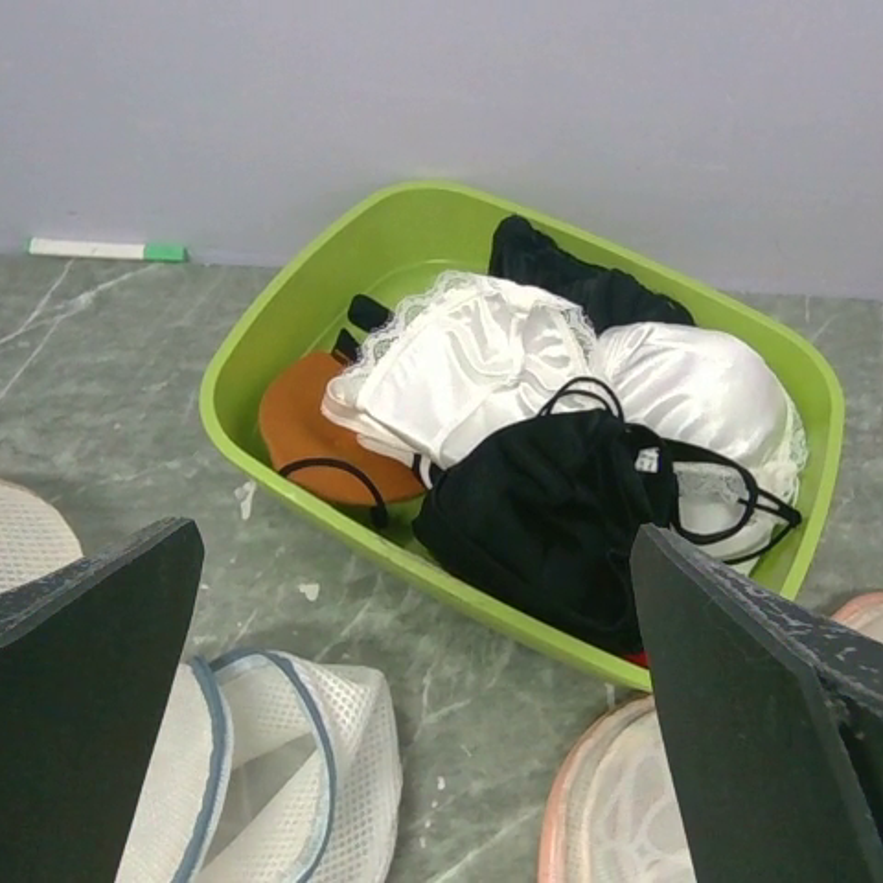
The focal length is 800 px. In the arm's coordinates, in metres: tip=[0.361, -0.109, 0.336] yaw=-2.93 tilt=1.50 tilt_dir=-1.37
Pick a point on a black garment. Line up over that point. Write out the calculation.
Black garment: pixel (613, 298)
Where the gripper would land: (381, 823)
Error right in the picture ≈ 0.137 m
Error up in the picture ≈ 0.314 m
Picture right, in the arm's axes = (cos(yaw), sin(yaw)) = (cos(-2.93), sin(-2.93)) = (-0.978, -0.210)
Picture up, in the arm's axes = (-sin(yaw), cos(yaw)) = (0.210, -0.978)
Move = error right × picture right + error up × picture up = 0.137 × (-0.978, -0.210) + 0.314 × (0.210, -0.978) = (-0.068, -0.336) m
Target = tip + move = (0.361, -0.109) + (-0.068, -0.336) = (0.293, -0.445) m
Length of the move = √((-0.068)² + (-0.336)²) = 0.343 m
Lined up before the move (within 0.02 m)? 0.343 ≥ 0.02, so no
